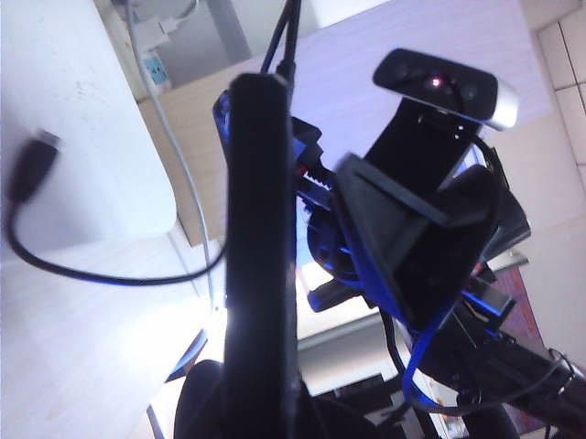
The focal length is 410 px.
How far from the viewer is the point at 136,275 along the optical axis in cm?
41.0

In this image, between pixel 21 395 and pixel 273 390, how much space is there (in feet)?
0.77

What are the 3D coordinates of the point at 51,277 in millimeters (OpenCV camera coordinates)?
(-178, 41, 298)

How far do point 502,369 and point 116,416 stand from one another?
0.966 ft

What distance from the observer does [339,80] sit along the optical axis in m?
0.53

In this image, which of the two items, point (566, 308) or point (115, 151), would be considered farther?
point (566, 308)

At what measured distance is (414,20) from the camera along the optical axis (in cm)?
51.0

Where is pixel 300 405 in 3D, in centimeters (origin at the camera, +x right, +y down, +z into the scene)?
(0.0, 3.7, 8.3)

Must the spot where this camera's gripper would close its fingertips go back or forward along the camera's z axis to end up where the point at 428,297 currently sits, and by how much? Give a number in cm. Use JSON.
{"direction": "forward", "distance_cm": 8.8}

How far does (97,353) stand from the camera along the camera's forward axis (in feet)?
1.03

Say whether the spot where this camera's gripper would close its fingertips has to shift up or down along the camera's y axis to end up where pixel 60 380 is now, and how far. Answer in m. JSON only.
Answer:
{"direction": "down", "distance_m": 0.067}

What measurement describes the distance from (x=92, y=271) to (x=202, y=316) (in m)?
0.20

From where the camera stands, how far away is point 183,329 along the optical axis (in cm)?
46.3

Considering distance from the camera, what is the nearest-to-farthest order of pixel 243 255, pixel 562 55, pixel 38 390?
pixel 243 255, pixel 38 390, pixel 562 55

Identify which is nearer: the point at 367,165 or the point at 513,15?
the point at 367,165

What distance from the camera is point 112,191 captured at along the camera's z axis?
305mm

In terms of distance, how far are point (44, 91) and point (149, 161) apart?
0.419 feet

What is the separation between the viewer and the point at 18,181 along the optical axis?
0.22 meters

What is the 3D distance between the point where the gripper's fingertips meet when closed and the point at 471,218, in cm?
13.2

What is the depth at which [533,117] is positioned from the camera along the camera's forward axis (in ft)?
1.70

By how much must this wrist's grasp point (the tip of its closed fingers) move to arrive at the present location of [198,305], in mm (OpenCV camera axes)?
(-120, 69, 429)

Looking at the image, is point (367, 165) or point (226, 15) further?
point (226, 15)

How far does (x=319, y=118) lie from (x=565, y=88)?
3.37 meters

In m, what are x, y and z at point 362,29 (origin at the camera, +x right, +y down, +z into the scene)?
(0.075, -0.235, 0.514)

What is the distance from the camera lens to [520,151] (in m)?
3.22

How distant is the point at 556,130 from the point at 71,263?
3.66 meters

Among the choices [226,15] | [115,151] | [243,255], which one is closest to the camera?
[243,255]
